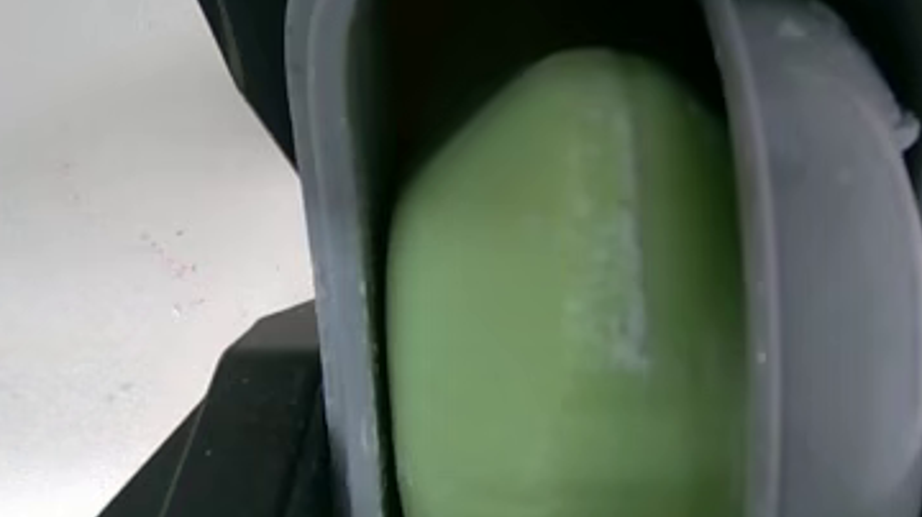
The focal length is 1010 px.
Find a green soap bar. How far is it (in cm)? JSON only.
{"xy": [567, 336], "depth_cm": 5.5}
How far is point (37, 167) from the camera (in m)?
0.139
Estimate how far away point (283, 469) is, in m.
0.062
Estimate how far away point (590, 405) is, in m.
0.055
